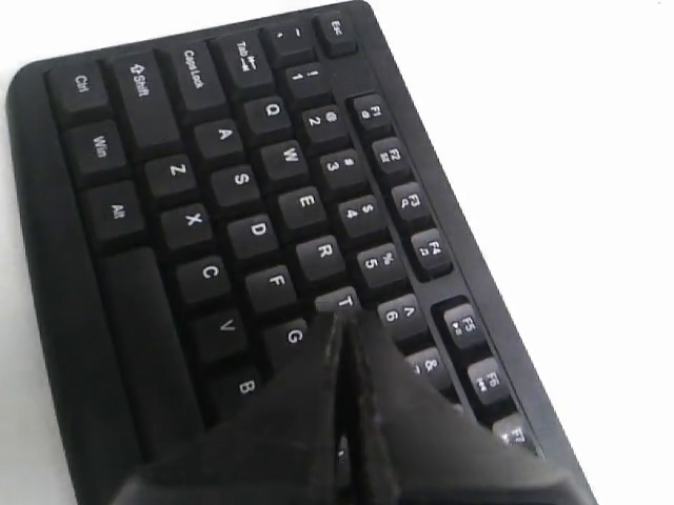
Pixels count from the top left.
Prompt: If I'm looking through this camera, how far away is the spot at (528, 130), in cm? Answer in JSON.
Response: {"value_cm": 23.1}

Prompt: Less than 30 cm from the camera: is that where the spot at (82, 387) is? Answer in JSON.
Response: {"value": true}

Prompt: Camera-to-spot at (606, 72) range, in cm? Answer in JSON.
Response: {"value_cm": 25.1}

